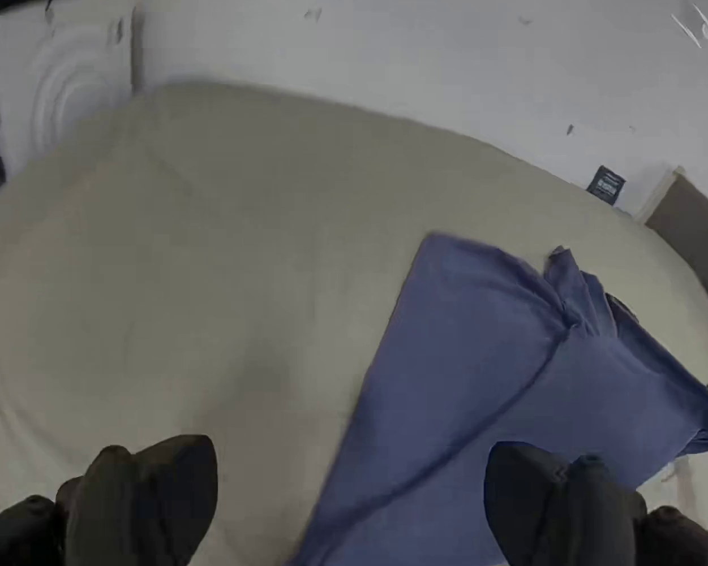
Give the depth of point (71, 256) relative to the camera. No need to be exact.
approximately 29 cm

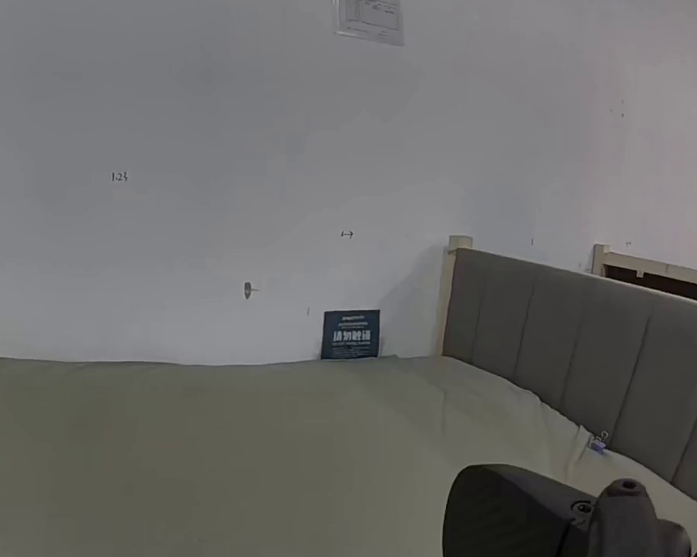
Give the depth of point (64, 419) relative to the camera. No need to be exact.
approximately 65 cm

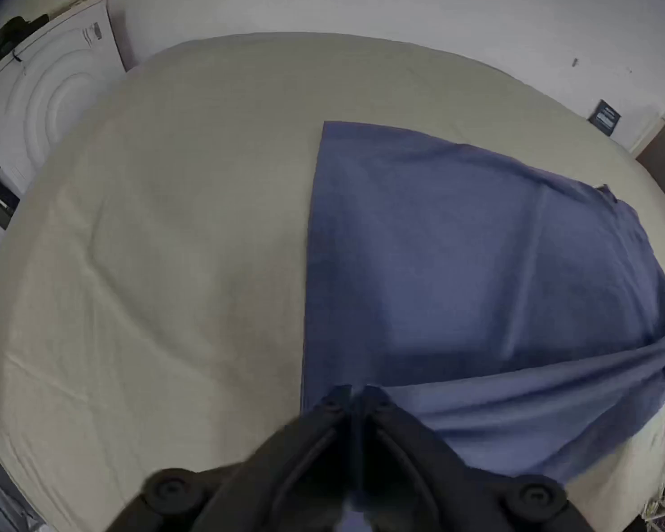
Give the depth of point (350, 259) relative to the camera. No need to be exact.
approximately 19 cm

